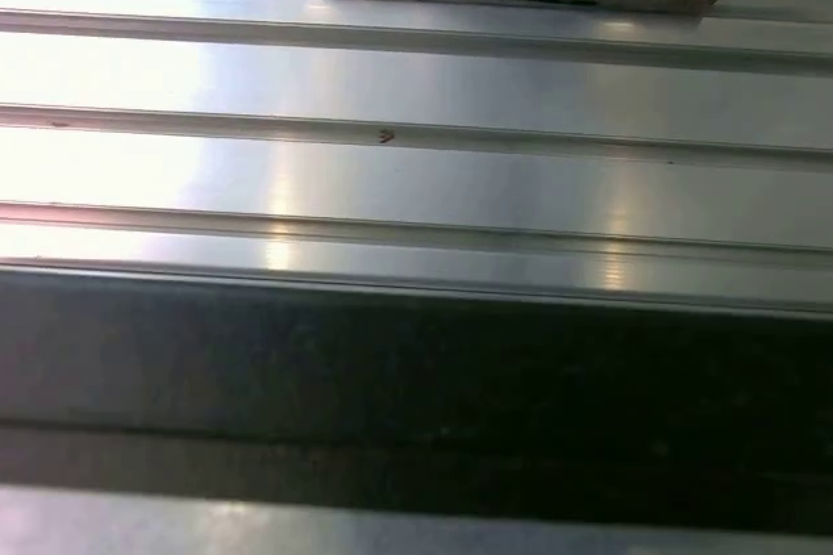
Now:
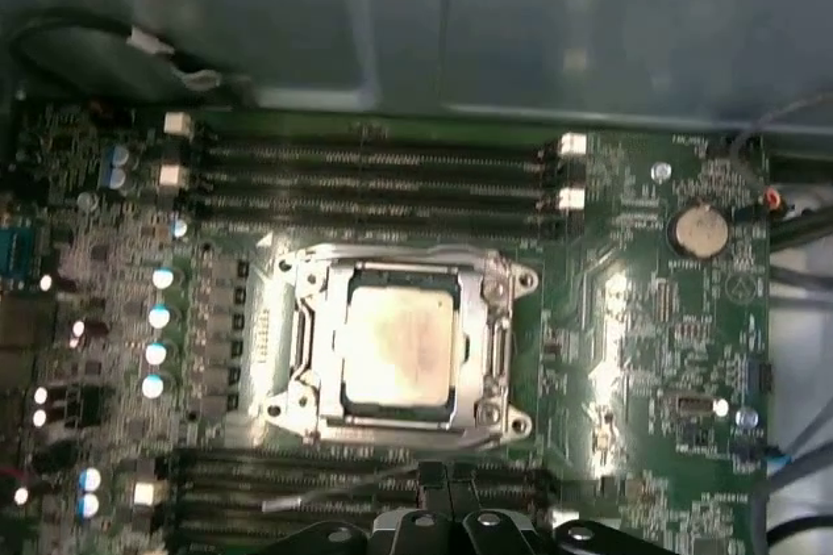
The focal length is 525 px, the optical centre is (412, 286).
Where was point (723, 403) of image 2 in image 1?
out of view
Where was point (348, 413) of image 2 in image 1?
out of view
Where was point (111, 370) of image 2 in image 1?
out of view
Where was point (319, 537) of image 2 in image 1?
on the gripper
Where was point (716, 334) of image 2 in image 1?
out of view
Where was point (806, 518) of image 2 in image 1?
out of view
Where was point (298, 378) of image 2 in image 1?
out of view
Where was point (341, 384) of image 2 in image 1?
out of view
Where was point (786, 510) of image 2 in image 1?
out of view
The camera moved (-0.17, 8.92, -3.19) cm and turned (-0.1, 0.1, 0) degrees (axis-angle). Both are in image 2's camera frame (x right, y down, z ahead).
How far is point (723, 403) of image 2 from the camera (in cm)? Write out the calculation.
Match in image 1: out of view, so can't triangulate
Depth by eye ≈ 19.0 cm
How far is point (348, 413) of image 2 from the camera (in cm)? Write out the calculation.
Match in image 1: out of view, so can't triangulate
Depth by eye ≈ 19.6 cm
